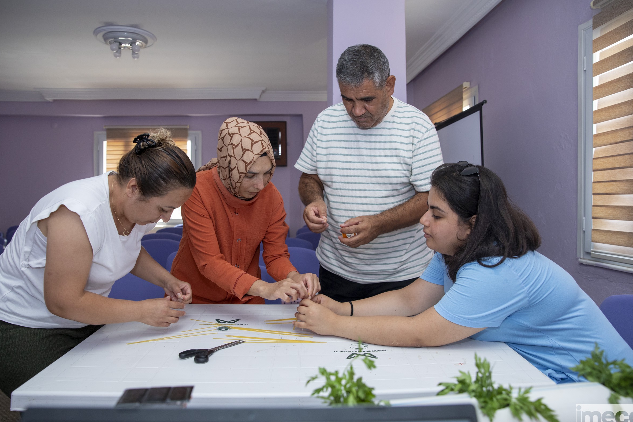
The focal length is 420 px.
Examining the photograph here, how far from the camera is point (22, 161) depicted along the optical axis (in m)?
7.23

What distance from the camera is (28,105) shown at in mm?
7005

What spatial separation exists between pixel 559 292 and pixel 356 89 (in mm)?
1075

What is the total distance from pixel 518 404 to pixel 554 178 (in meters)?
2.61

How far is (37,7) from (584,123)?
463 centimetres

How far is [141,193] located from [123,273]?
32 centimetres

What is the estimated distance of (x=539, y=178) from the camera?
10.1ft

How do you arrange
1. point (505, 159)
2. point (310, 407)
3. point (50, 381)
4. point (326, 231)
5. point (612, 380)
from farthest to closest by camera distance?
point (505, 159)
point (326, 231)
point (50, 381)
point (612, 380)
point (310, 407)

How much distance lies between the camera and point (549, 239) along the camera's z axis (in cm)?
302

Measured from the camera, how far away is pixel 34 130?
727cm

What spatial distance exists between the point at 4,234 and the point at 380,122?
775cm

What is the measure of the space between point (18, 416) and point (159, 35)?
149 inches

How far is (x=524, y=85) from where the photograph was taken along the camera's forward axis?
127 inches

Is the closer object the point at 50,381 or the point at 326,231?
the point at 50,381

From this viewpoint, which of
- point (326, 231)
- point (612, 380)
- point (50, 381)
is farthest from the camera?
point (326, 231)

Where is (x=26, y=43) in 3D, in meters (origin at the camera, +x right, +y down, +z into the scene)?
(-3.30, -1.91, 4.72)

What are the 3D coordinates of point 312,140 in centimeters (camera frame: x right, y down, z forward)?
(-2, -35, 209)

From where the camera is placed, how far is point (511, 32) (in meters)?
3.44

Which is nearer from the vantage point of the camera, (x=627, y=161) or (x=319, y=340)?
(x=319, y=340)

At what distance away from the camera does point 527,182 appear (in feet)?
10.6

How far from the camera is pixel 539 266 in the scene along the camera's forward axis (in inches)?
48.2

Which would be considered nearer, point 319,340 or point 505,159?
point 319,340

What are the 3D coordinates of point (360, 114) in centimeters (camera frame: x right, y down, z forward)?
(19, -42, 183)
